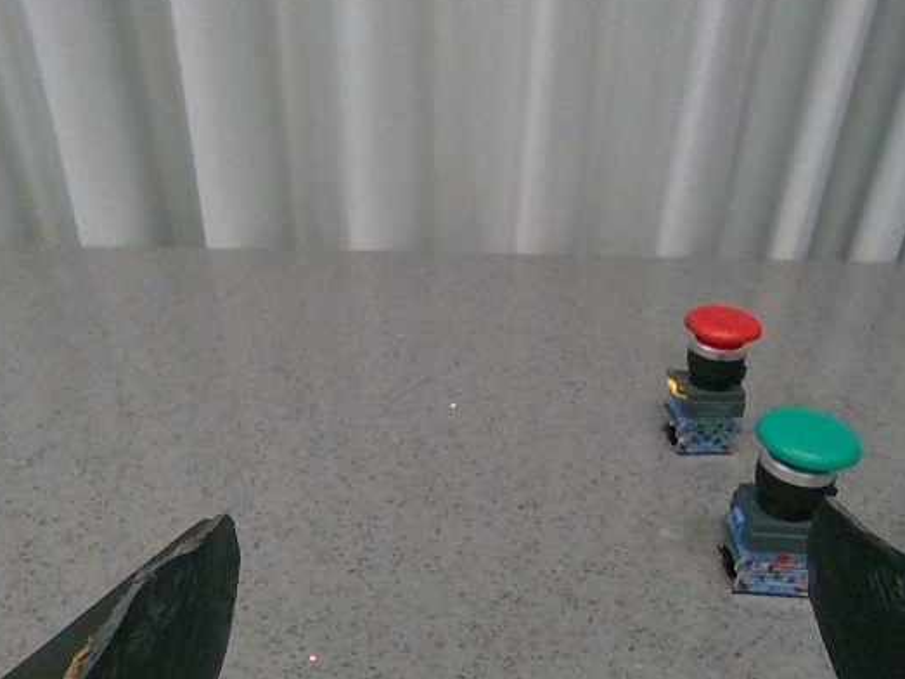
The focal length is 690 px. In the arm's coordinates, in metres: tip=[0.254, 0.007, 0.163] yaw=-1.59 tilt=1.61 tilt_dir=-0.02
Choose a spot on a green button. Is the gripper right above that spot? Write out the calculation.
Green button: pixel (812, 440)
Where the gripper would land: below the image
Gap right in the image ≈ 0.130 m
Gap up in the image ≈ 0.138 m
Image right, in the arm's axes = (cos(yaw), sin(yaw)) = (cos(-1.59), sin(-1.59)) = (-0.019, -1.000)
Image up, in the arm's axes = (-sin(yaw), cos(yaw)) = (1.000, -0.019)
Move = gap right * image right + gap up * image up = 0.130 * (-0.019, -1.000) + 0.138 * (1.000, -0.019) = (0.136, -0.133) m
Goal = tip + move = (0.254, 0.007) + (0.136, -0.133) = (0.390, -0.126) m
Length of the move = sqrt(0.136^2 + (-0.133)^2) = 0.190 m
Lined up (within 0.02 m)? 0.190 >= 0.02, so no
